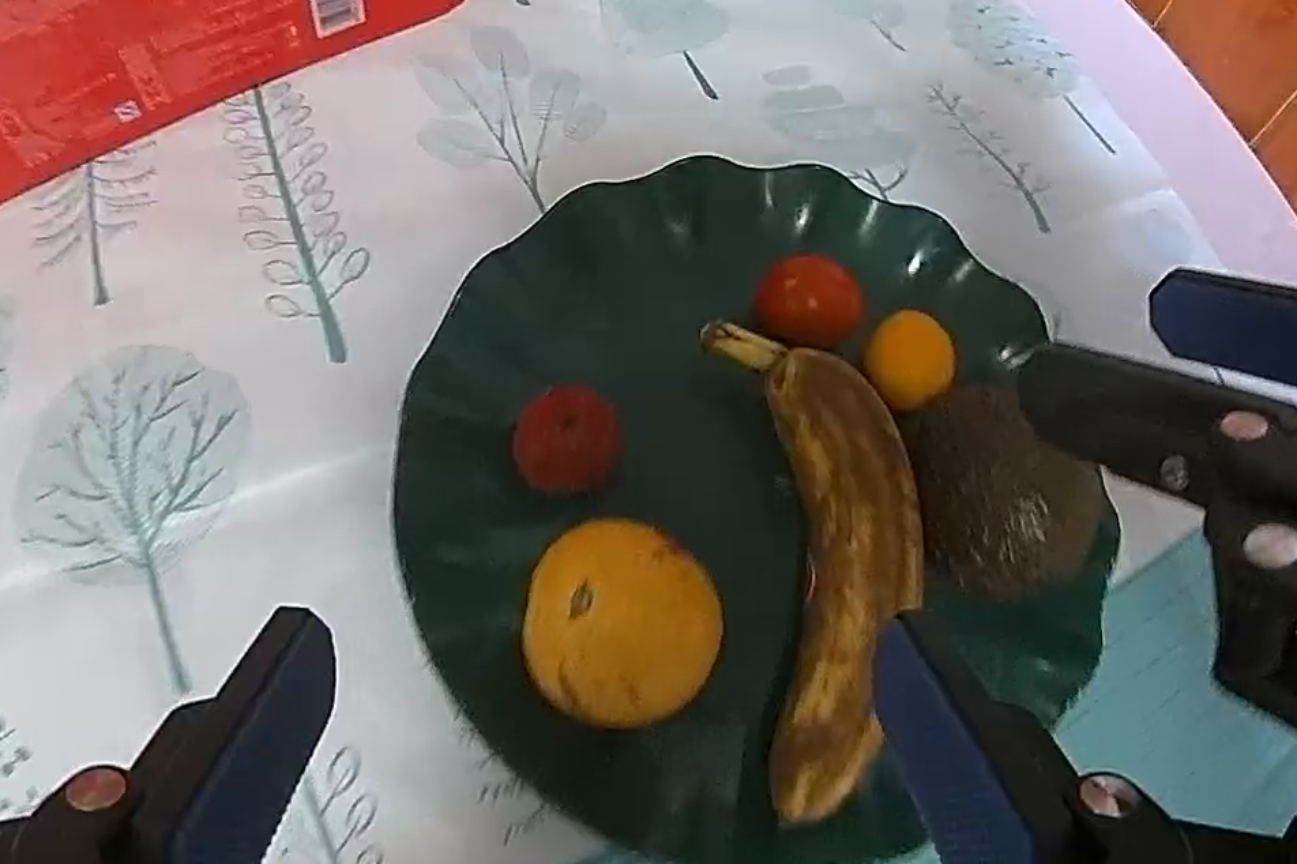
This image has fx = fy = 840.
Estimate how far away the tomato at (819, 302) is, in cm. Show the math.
Physical span ≈ 3.8 cm
Opposite edges: (758, 287), (863, 314)
Span in the image = √((863 − 758)² + (314 − 287)²) = 108 px
Distance = focal length × physical span / span in the image = 840 × 3.8 / 108 = 29.6 cm
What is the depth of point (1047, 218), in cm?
33.4
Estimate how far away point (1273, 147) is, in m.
1.262
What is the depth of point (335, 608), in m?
0.250
